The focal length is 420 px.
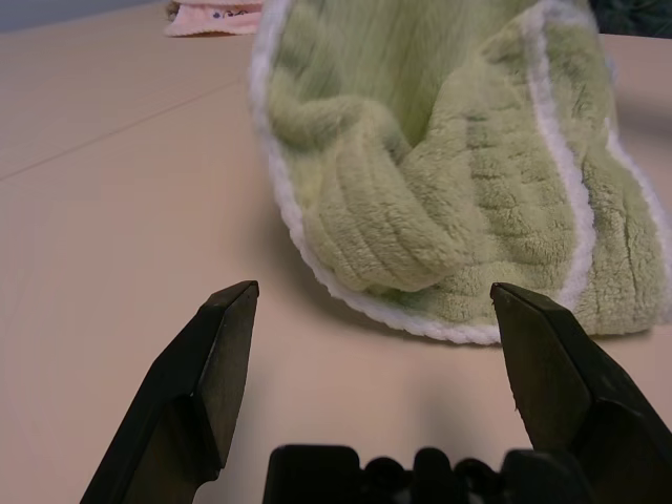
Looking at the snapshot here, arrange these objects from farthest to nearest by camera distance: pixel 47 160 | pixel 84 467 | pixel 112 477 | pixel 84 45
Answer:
pixel 84 45, pixel 47 160, pixel 84 467, pixel 112 477

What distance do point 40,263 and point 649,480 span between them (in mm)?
281

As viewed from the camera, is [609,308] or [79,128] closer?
[609,308]

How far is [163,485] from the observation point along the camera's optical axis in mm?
68

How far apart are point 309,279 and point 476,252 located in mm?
86

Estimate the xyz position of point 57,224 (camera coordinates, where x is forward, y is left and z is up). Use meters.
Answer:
(0.264, 0.182, 0.020)

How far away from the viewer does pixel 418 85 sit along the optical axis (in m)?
0.210

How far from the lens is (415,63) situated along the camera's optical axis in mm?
207

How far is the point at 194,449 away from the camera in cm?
7.9

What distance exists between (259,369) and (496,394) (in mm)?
99

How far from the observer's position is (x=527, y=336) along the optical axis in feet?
0.330

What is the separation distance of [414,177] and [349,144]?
31 millimetres

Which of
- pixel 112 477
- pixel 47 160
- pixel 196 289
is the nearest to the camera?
pixel 112 477

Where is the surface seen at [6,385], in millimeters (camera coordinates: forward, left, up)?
(174, 142, -56)

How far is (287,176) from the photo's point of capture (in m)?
0.177

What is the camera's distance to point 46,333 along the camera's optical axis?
195 millimetres

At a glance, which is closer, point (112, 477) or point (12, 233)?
point (112, 477)

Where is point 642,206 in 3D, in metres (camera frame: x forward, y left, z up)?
(0.177, -0.131, 0.021)

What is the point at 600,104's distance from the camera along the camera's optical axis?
19.4 centimetres

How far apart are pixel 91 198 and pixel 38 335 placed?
0.124 meters

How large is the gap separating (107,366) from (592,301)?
0.216 metres

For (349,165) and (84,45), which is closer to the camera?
(349,165)

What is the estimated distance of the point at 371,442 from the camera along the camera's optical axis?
6.02 inches
